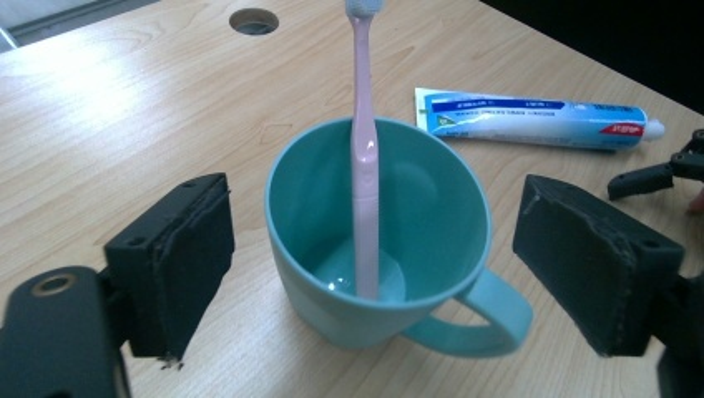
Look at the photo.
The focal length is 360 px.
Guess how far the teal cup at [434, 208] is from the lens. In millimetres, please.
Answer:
176 mm
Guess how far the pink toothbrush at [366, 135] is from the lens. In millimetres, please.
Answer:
153 mm
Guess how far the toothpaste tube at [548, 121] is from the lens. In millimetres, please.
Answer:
289 mm
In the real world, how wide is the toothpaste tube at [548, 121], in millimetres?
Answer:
37 mm
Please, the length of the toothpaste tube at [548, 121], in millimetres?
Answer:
209 mm
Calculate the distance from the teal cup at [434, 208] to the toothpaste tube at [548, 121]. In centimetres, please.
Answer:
17.8 cm
